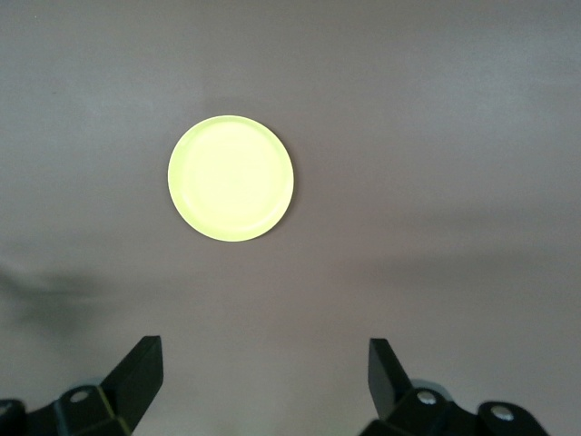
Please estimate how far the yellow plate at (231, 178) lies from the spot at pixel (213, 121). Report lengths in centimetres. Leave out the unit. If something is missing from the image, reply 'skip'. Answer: 8.5
